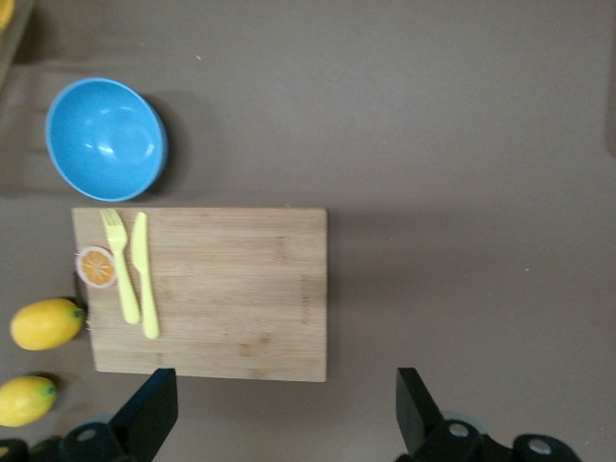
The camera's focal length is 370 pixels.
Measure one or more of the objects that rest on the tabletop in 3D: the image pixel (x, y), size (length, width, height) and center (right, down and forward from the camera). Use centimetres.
- blue bowl: [103, 138], [13.5, 12.8, 5.6], [-23.0, -10.4, 44.5] cm
- yellow lemon: [49, 323], [7.6, 6.0, 5.5], [-34.2, 12.0, 50.1] cm

